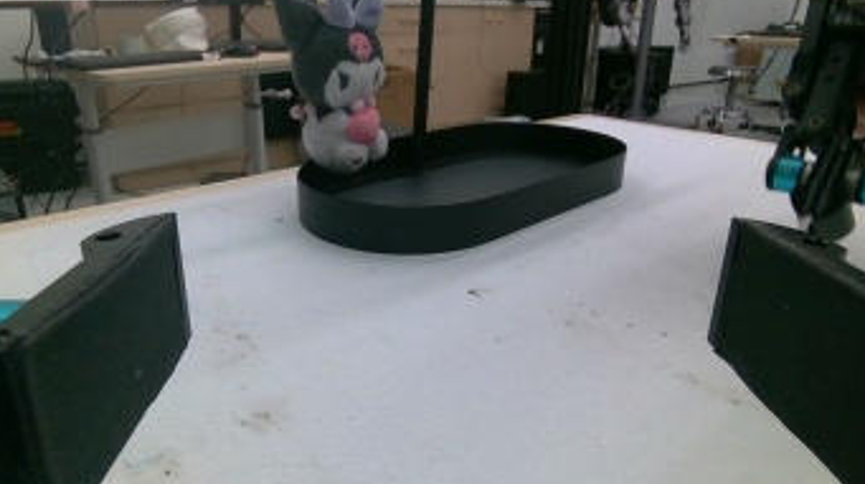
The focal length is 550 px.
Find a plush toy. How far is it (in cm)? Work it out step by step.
Pixel: (336, 46)
Endpoints: (292, 57), (379, 41)
Apparent size = √((379 - 292)² + (57 - 41)²) = 88 px
True size ≈ 5.9 cm
Distance from the camera = focal length × true size / apparent size = 550 × 5.9 / 88 = 36.9 cm
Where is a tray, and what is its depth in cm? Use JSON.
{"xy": [465, 183], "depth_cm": 45.9}
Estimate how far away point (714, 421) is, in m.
0.19
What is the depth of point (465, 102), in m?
3.40
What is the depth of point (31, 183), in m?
2.38
